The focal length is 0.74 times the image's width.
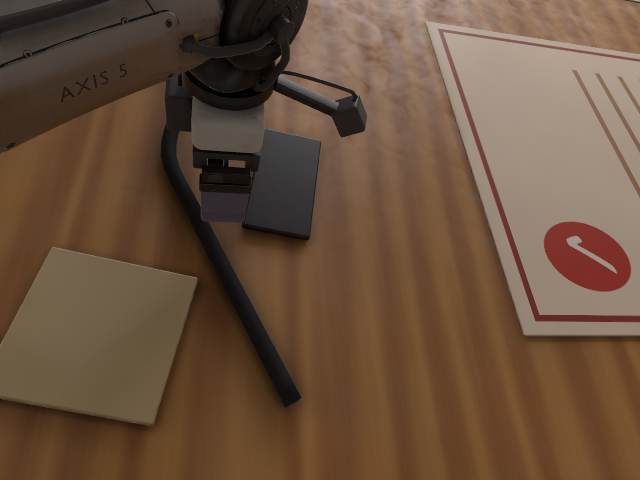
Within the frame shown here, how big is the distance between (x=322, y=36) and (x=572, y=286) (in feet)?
1.523

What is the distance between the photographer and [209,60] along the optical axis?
1.083ft

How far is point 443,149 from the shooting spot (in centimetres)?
60.8

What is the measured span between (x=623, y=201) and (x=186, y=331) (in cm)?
56.7

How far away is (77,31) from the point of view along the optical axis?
0.226 m

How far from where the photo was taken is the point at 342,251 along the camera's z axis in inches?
19.42

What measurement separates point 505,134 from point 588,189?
0.127 metres

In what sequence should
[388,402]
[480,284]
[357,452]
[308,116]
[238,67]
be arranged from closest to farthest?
[238,67] < [357,452] < [388,402] < [480,284] < [308,116]

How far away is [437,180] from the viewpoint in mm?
576

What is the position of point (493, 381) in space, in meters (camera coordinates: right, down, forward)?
(0.164, 0.134, 0.451)

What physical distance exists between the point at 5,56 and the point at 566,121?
696 millimetres

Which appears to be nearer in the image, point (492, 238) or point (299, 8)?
point (299, 8)

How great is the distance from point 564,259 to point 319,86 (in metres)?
0.366

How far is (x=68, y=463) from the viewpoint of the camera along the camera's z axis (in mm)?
346

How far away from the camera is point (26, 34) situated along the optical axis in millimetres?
213

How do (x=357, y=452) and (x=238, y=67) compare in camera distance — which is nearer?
(x=238, y=67)

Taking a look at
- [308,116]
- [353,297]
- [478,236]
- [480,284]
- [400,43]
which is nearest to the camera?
[353,297]

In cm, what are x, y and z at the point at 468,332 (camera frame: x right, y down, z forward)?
(14.7, 9.2, 47.4)

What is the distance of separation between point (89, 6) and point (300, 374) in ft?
1.019

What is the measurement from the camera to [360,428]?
402mm

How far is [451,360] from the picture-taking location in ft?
1.488

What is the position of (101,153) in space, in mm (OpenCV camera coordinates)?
(-226, -90, 495)

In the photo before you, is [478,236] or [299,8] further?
[478,236]
